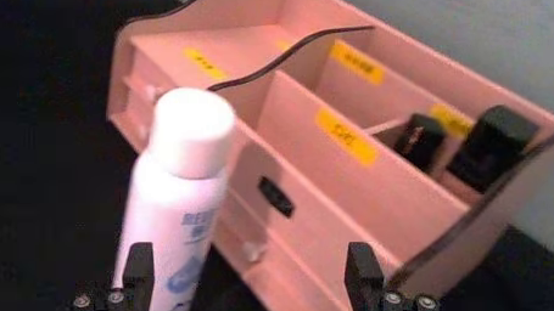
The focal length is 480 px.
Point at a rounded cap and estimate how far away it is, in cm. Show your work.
Pixel: (189, 145)
Edge pixels: (183, 176), (199, 90)
Size in the image = √((199 - 183)² + (176 - 90)²) = 87 px
True size ≈ 3.8 cm
Distance from the camera = focal length × true size / size in the image = 480 × 3.8 / 87 = 21.0 cm
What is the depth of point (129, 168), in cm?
38.0
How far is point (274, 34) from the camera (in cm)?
47.3
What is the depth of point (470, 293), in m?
0.35
